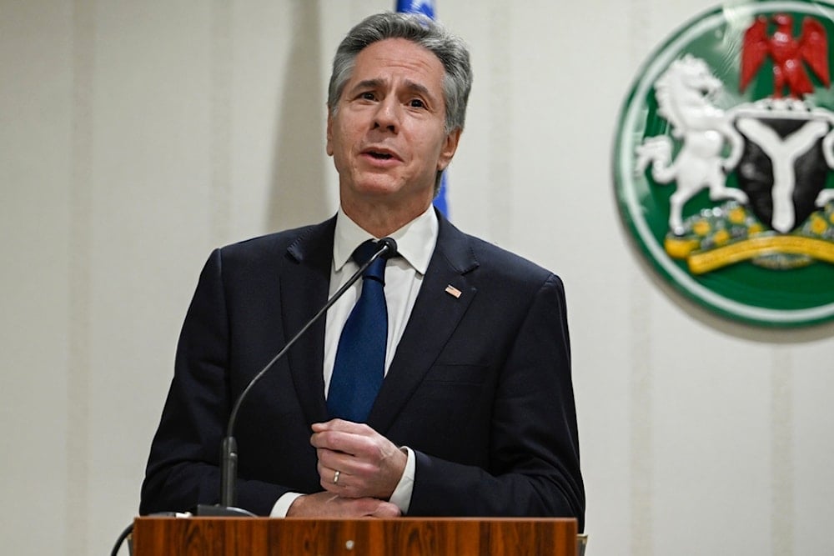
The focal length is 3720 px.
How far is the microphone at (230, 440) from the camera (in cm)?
417.2
